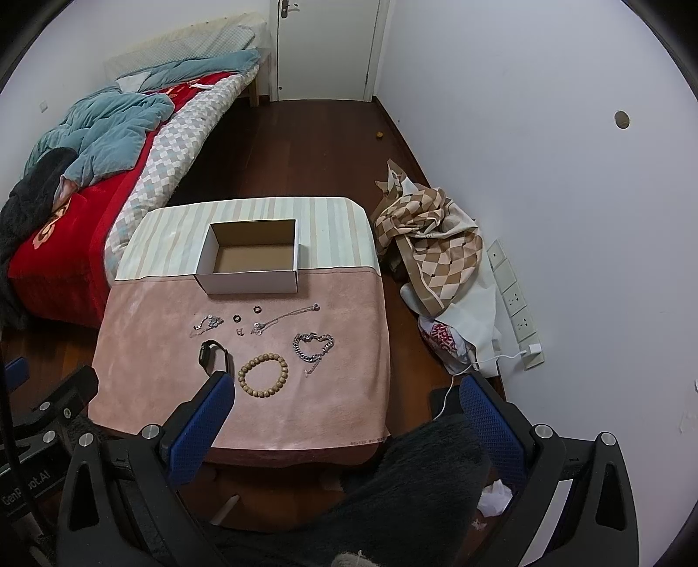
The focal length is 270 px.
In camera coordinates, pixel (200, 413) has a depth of 7.7cm.
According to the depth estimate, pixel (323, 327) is 46.0cm from the camera.
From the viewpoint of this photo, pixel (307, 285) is 49.7cm away.
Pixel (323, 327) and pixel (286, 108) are 219.2cm apart.
